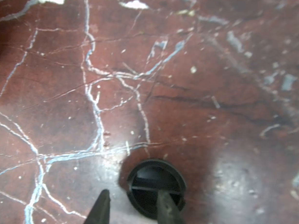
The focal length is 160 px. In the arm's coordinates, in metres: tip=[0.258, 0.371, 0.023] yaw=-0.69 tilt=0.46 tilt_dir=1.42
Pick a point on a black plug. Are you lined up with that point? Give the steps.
Black plug: at (156, 176)
Where the gripper would land: (137, 190)
Gap right in the image: about 0.012 m
Gap up in the image: about 0.010 m
Image right, in the arm's axes = (cos(yaw), sin(yaw)) = (cos(-0.69), sin(-0.69)) = (0.771, -0.637)
Image up, in the arm's axes = (-sin(yaw), cos(yaw)) = (0.637, 0.771)
Move = gap right * image right + gap up * image up = 0.012 * (0.771, -0.637) + 0.010 * (0.637, 0.771) = (0.016, 0.000) m
Goal = tip + move = (0.258, 0.371) + (0.016, 0.000) = (0.274, 0.371) m
Length of the move = sqrt(0.016^2 + 0.000^2) = 0.016 m
Lined up (within 0.02 m)? 0.016 < 0.02, so yes
